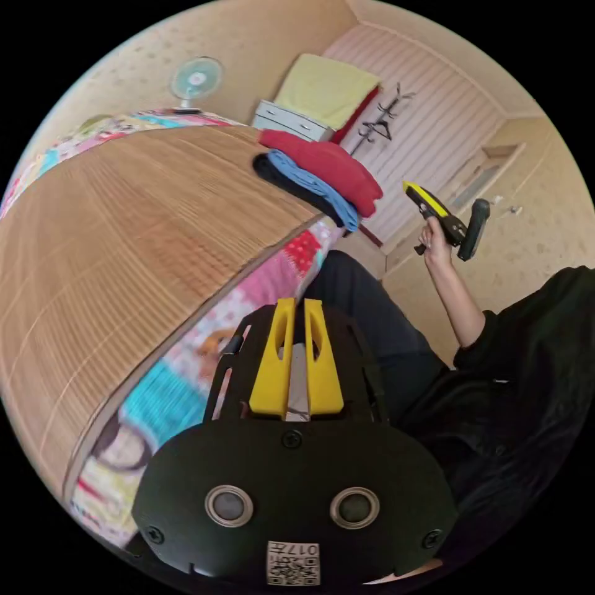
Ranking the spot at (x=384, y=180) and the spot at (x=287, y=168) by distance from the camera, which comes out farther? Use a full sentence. Of the spot at (x=384, y=180) and the spot at (x=287, y=168), the one sitting further away is the spot at (x=384, y=180).
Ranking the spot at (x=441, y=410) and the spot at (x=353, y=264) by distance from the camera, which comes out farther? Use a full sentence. Of the spot at (x=441, y=410) and the spot at (x=353, y=264), the one sitting further away is the spot at (x=353, y=264).
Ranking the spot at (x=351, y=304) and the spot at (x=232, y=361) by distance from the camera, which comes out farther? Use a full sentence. Of the spot at (x=351, y=304) and the spot at (x=232, y=361), the one sitting further away is the spot at (x=351, y=304).
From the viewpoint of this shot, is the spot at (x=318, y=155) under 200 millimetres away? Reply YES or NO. NO.
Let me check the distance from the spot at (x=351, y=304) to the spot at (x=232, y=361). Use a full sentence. Measured point to point, the spot at (x=351, y=304) and the spot at (x=232, y=361) are 279 millimetres apart.
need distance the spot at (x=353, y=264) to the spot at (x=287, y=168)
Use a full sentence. In the real scene, the spot at (x=353, y=264) and the spot at (x=287, y=168) are separated by 309 millimetres, point to point.
